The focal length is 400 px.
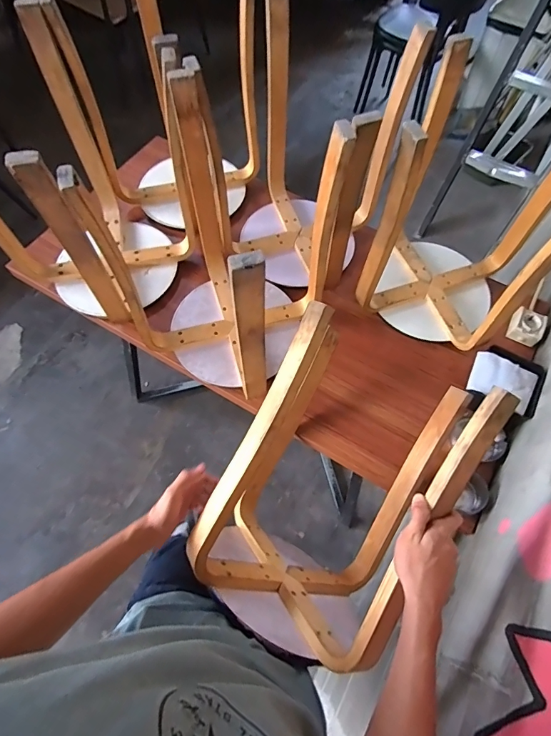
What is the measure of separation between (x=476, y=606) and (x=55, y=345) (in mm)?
1748

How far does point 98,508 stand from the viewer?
1449 mm

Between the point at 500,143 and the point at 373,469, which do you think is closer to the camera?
the point at 373,469

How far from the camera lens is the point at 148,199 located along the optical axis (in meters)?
1.085

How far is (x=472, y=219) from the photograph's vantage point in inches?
86.35

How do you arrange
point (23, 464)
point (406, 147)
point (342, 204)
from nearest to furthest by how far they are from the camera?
point (406, 147), point (342, 204), point (23, 464)

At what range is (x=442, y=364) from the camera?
0.869 metres

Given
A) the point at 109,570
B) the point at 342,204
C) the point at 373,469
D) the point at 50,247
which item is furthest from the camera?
the point at 50,247

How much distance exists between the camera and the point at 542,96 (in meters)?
2.092

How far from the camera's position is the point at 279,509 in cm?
145.8

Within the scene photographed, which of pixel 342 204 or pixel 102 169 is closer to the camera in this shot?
pixel 342 204

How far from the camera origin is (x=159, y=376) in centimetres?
166.7

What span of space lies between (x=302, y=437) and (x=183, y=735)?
1.931 feet

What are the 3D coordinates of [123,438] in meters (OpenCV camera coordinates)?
(-0.594, 0.274, 1.553)

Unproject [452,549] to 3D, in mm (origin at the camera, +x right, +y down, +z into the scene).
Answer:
(210, 214, 471)

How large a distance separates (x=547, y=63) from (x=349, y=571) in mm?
2573

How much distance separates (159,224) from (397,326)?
683mm

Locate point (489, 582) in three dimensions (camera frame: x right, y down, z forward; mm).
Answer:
(331, 331, 617)

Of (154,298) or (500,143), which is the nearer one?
(154,298)

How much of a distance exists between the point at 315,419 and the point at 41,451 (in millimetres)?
1245

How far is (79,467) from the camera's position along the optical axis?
59.30 inches

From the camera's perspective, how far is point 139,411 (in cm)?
158.4

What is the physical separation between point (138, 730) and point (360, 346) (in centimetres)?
75.1
